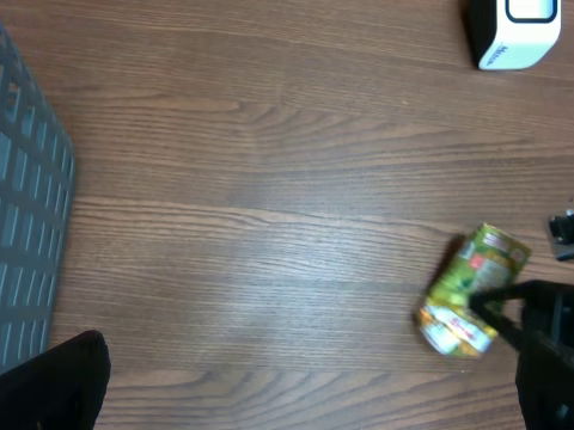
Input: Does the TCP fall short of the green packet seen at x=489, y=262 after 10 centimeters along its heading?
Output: yes
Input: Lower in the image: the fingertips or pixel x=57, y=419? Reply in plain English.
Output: In the image, pixel x=57, y=419 appears lower than the fingertips.
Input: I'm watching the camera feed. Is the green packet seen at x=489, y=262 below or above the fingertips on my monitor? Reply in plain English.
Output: In the frame, the green packet seen at x=489, y=262 is above the fingertips.
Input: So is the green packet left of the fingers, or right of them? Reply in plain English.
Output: In this image, the green packet sits on the gripper's right.
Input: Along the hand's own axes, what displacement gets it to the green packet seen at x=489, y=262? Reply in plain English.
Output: In the end effector's own frame, reaching the green packet seen at x=489, y=262 takes a move of 18.8 centimeters to the right, 14.5 centimeters down and 26.5 centimeters forward.
